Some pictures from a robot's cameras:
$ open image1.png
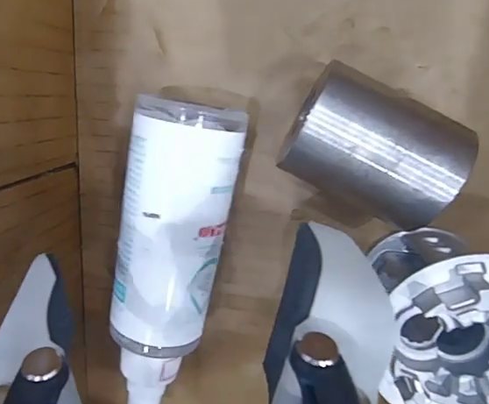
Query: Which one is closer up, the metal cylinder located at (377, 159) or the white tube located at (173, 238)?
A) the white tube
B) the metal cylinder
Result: B
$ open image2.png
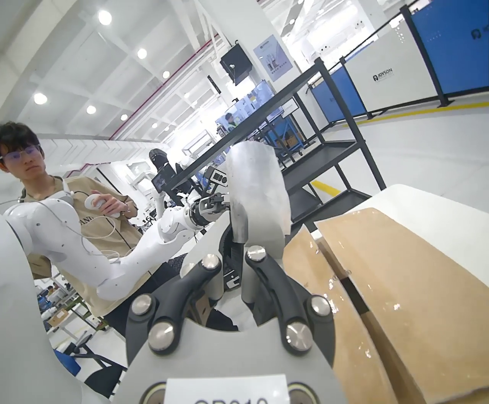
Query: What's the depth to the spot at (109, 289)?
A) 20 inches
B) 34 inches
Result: A
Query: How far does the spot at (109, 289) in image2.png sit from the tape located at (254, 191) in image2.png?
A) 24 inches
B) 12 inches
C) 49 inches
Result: A
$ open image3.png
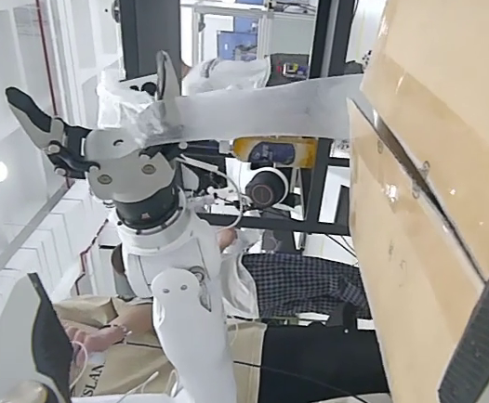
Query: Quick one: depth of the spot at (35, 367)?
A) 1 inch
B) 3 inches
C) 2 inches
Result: B
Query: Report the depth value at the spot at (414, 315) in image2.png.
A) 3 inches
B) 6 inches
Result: B
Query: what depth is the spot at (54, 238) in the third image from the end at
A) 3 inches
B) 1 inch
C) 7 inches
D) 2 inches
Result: C
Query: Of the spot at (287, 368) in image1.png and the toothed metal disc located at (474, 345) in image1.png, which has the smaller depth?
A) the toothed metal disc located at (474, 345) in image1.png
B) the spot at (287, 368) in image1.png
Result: B
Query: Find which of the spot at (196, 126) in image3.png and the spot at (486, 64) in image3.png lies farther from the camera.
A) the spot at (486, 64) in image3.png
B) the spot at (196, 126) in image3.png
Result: B
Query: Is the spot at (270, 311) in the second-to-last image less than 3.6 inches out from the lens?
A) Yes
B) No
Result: A
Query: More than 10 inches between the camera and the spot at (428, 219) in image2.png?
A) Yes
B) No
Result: A
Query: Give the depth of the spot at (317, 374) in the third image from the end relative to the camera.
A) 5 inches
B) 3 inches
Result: B
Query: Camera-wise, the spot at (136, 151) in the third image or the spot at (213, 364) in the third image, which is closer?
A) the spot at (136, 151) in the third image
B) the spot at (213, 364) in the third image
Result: A
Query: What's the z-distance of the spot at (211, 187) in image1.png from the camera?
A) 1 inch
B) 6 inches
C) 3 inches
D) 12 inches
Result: B
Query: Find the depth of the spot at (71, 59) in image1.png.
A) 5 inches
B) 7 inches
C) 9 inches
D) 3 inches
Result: B
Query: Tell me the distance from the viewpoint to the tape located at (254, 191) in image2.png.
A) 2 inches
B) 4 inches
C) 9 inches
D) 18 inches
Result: B
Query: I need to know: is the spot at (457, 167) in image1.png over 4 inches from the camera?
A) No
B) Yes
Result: B
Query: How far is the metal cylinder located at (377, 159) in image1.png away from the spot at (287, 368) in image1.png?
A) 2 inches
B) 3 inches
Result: B
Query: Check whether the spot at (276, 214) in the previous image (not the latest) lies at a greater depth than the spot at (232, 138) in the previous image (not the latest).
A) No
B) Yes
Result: A
